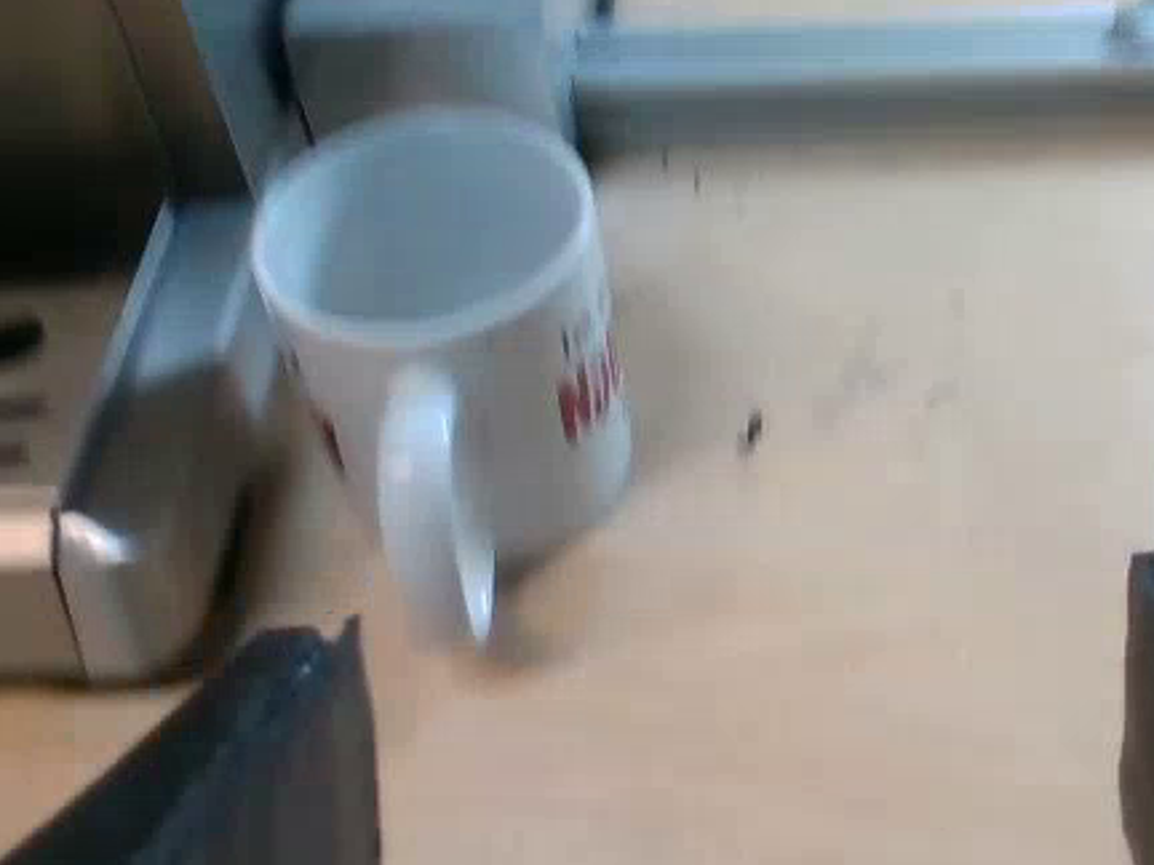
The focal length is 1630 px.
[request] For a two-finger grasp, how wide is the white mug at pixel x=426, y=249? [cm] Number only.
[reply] 7.5
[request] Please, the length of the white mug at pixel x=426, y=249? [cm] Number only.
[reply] 11.7
